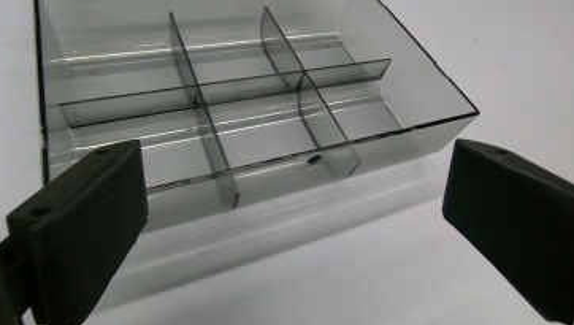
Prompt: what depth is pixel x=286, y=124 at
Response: 19.5 cm

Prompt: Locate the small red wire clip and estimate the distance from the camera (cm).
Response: Not in view

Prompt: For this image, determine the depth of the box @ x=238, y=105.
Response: 19.3 cm

